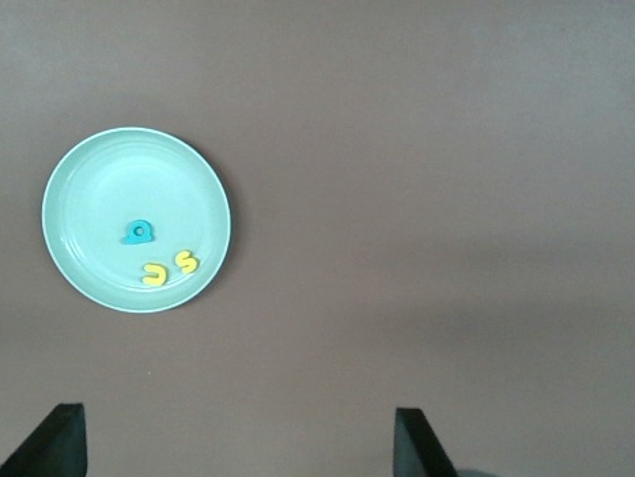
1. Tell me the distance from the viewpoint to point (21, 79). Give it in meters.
0.525
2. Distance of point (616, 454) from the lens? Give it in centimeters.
66.6
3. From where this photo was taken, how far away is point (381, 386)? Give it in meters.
0.626
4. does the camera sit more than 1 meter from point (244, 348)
no
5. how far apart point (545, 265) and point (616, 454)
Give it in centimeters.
26.1
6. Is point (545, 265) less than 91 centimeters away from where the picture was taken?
yes
